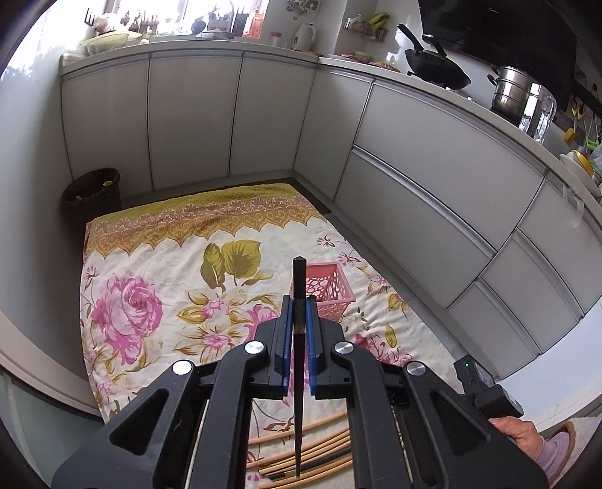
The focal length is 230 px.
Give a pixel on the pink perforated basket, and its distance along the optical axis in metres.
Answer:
(329, 290), 0.365 metres

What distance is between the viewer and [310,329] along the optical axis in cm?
9.8

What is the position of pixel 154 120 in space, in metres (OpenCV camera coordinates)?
(-0.601, -0.517, 0.710)

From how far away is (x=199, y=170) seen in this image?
1013 mm

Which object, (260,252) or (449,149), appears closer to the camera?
(260,252)

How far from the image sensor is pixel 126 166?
2.479 ft

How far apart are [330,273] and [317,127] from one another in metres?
0.97

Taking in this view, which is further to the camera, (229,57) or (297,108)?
(297,108)

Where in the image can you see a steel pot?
[514,90]

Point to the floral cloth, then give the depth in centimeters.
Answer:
(151, 271), 37.1 centimeters

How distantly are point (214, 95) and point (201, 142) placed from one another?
0.23m

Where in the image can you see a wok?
(437, 64)

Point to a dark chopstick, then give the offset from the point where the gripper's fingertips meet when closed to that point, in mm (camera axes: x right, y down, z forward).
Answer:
(300, 278), offset (0, -17, -2)

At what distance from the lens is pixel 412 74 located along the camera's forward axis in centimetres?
77.1

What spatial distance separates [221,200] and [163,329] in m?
0.37

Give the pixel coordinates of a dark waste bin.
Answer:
[92,190]

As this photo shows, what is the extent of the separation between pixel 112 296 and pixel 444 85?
4.247 ft

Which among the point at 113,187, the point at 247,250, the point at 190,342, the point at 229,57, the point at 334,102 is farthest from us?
the point at 334,102

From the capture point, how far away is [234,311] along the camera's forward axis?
1.217 ft

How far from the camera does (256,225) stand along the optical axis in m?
0.54

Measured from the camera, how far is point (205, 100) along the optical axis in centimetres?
79.1

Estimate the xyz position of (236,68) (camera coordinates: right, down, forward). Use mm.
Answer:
(-276, -762, 753)

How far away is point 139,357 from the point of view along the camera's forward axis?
0.26m
